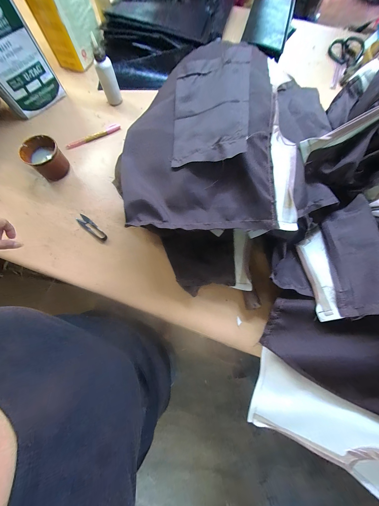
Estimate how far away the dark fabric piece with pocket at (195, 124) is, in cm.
31.9
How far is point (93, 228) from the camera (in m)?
0.427
